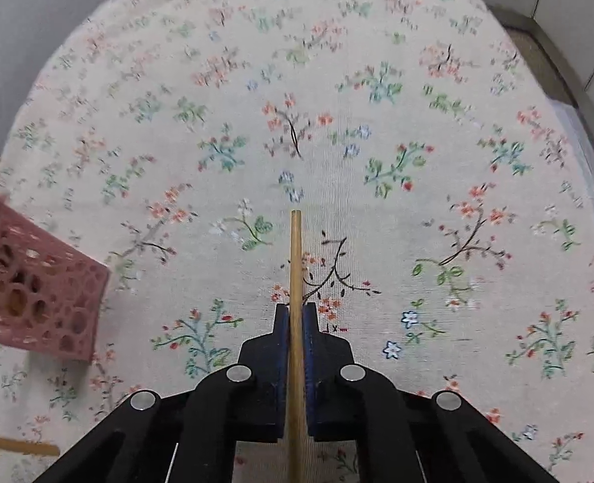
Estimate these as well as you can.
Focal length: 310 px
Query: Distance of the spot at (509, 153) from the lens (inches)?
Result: 6.7 in
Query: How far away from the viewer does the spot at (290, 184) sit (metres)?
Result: 0.186 m
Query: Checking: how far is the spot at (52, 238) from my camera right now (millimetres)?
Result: 133 mm
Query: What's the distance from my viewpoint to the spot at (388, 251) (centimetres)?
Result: 16.2 cm
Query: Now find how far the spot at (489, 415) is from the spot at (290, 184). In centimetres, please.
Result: 17.7 cm
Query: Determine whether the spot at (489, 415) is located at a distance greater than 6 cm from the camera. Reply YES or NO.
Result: YES
